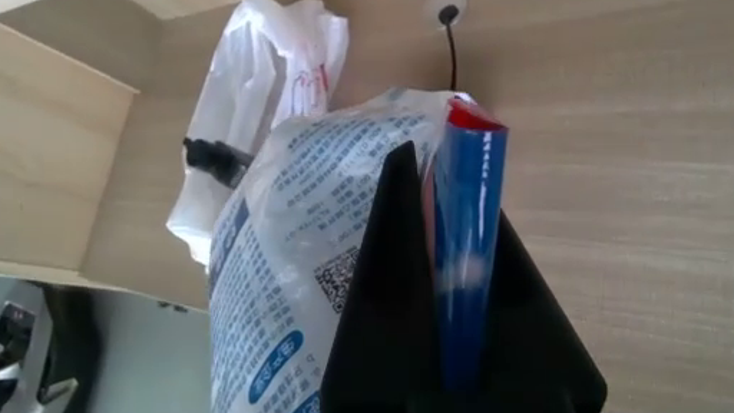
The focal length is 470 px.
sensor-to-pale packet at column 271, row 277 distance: 12.2 cm
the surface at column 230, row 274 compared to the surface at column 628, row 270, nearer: the surface at column 230, row 274
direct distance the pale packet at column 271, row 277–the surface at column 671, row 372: 35.5 cm
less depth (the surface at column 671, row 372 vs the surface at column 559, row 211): the surface at column 671, row 372
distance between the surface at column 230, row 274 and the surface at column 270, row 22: 46.3 cm
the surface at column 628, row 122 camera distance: 40.4 cm
